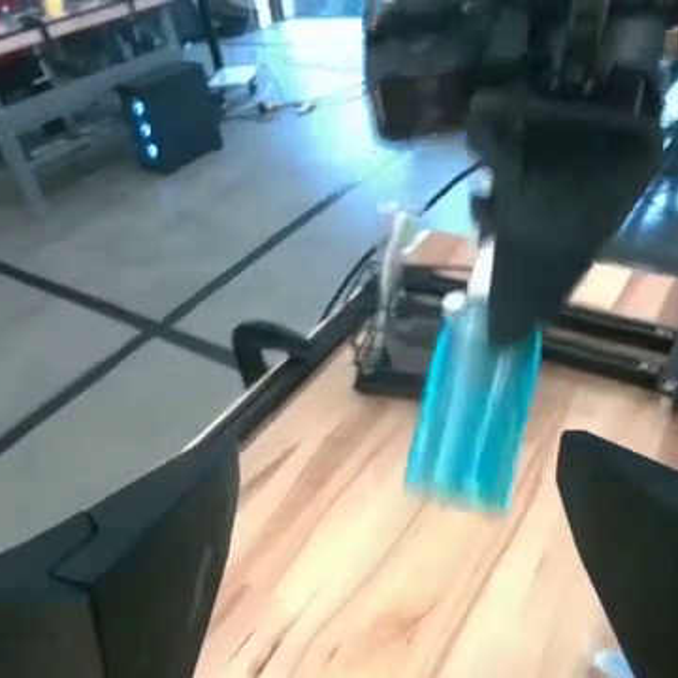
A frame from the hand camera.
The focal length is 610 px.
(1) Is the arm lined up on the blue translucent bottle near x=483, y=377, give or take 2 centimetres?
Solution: no
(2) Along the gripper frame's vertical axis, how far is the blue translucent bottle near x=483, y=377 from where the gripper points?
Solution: 0.9 inches down
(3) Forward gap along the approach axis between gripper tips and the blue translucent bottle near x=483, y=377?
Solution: 3.5 inches
